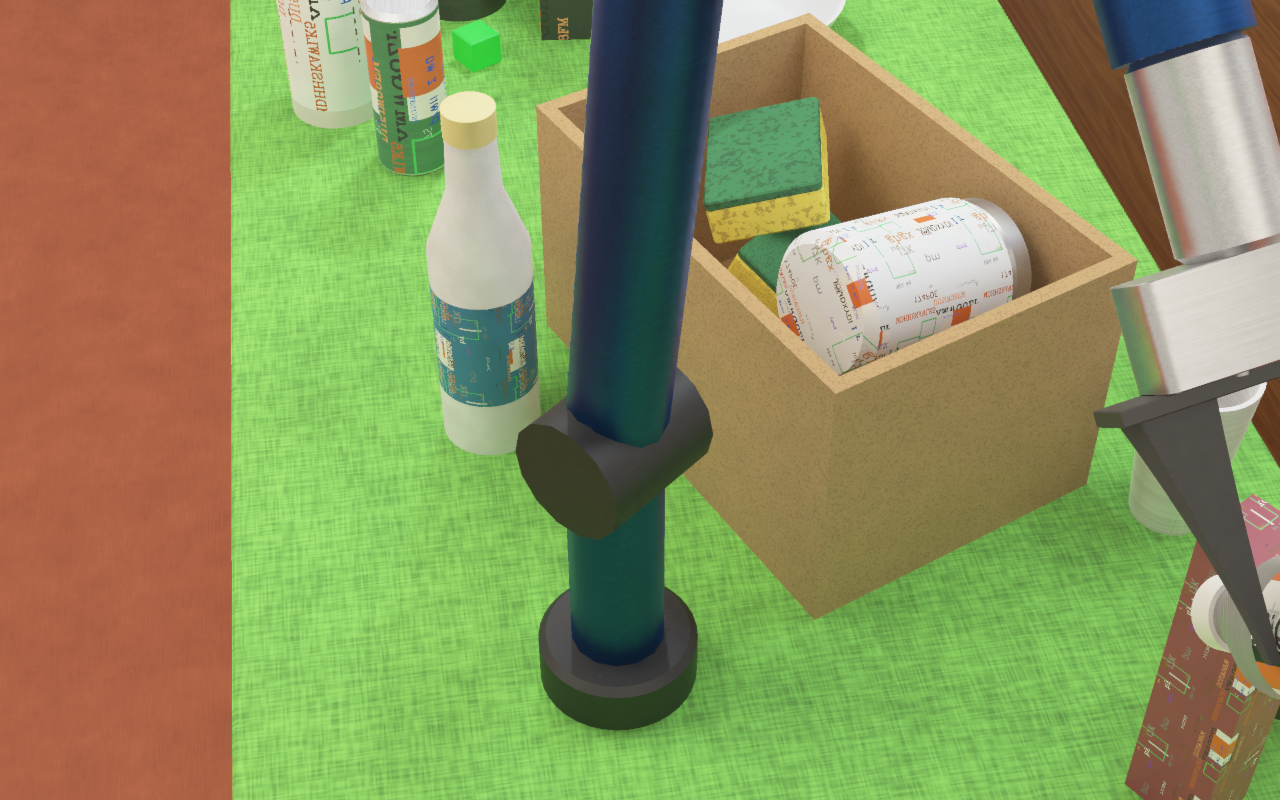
(1) Give me the range from the camera to the jar seen at (899,278). Answer in feet. Reply in plain English.
Solution: The jar seen at (899,278) lies at roughly 3.2 ft from the camera.
(2) how far between the bottle seen at (481,288) and the jar seen at (899,278)
Answer in feet. Reply in plain English.
Solution: The real-world distance between the bottle seen at (481,288) and the jar seen at (899,278) is approximately 0.8 ft.
(3) please estimate depth for the bottle seen at (481,288)
Answer in feet. Reply in plain English.
Solution: The distance between the camera and the bottle seen at (481,288) comes out to 3.4 ft.
